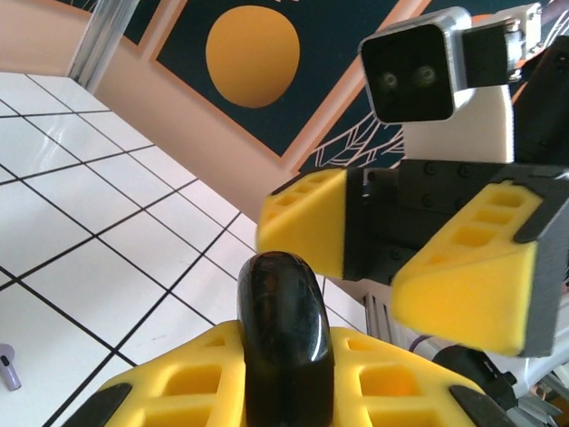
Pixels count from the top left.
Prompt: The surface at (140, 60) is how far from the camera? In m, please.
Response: 0.69 m

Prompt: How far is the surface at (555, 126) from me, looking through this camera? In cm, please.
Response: 19 cm

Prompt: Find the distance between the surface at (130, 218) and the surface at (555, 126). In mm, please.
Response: 433 mm

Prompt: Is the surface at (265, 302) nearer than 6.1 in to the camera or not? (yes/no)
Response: yes

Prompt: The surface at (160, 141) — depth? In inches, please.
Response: 29 in

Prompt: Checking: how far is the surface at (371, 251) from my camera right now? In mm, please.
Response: 199 mm

